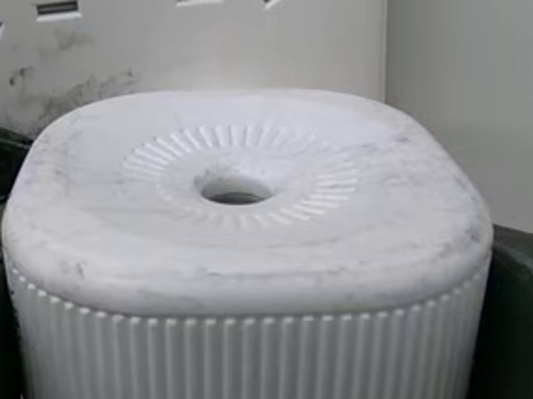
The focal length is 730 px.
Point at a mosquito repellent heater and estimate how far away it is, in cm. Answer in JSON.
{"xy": [243, 284], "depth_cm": 6.8}
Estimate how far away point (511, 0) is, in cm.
13.2
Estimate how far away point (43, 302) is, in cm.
7.3
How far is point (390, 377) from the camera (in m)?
0.072
